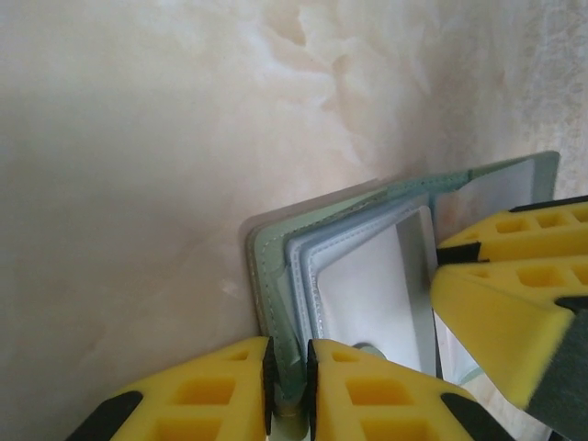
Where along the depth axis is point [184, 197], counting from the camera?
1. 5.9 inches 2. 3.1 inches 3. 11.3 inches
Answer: 2
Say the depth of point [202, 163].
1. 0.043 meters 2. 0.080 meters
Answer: 2
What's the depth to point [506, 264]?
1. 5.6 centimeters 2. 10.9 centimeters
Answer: 2
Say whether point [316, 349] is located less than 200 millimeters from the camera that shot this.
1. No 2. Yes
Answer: 2
